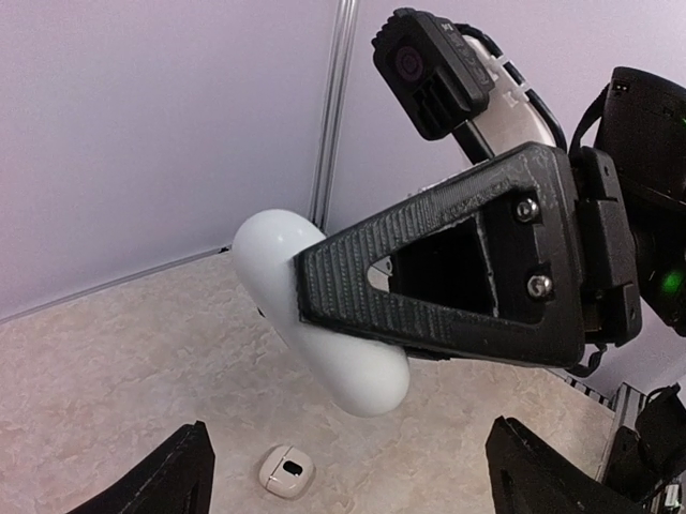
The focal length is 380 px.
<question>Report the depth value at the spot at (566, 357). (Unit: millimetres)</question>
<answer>87 mm</answer>
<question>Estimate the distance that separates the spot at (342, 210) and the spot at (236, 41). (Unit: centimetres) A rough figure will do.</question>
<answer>44 cm</answer>
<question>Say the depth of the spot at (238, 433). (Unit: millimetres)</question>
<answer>369 mm</answer>
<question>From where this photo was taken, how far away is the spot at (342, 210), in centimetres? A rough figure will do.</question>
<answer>86 cm</answer>
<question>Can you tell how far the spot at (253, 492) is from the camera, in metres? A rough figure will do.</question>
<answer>0.31 m</answer>
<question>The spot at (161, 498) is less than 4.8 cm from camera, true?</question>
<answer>no</answer>
